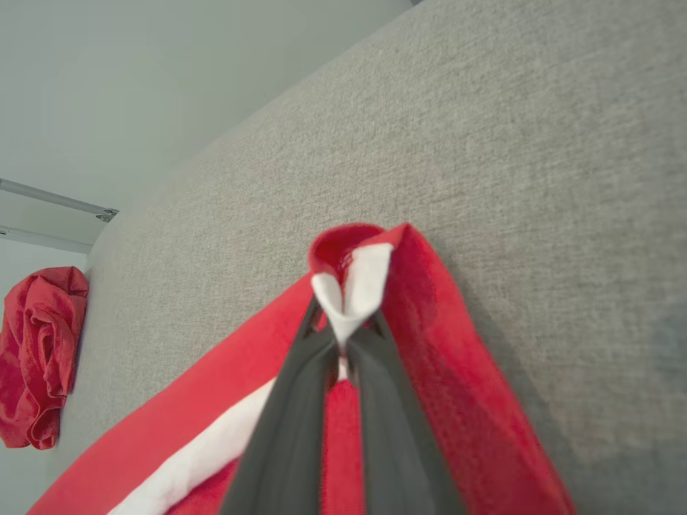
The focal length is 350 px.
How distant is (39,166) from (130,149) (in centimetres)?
24.2

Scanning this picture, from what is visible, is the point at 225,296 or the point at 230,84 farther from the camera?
the point at 230,84

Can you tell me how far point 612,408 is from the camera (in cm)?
8.6

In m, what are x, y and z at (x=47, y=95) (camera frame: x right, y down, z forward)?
(-0.485, -0.267, 0.542)

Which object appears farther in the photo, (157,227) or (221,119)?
(221,119)

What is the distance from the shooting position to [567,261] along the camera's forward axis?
3.94 inches

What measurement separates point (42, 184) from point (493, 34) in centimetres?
102.6

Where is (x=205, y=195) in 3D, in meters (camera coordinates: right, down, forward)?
(-0.104, -0.047, 0.263)

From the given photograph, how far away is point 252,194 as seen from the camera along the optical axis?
218 millimetres

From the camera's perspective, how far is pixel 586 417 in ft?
0.289

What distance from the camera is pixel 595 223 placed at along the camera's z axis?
0.322 feet

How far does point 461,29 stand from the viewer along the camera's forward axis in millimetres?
150

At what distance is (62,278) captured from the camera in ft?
1.316

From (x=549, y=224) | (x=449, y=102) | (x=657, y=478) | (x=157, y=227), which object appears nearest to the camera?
(x=657, y=478)

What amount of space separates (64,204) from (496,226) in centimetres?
110.5

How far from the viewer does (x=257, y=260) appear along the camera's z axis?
7.59 inches

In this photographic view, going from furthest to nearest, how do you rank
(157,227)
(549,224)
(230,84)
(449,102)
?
(230,84) > (157,227) > (449,102) > (549,224)

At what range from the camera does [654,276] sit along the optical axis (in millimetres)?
87

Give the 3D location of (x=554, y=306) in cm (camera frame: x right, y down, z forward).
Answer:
(5.8, 1.4, 9.9)

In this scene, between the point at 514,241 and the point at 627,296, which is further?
the point at 514,241

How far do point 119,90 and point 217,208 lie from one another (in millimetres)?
463

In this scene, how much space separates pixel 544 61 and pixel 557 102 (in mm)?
19

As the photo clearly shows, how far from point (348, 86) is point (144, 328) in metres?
0.230
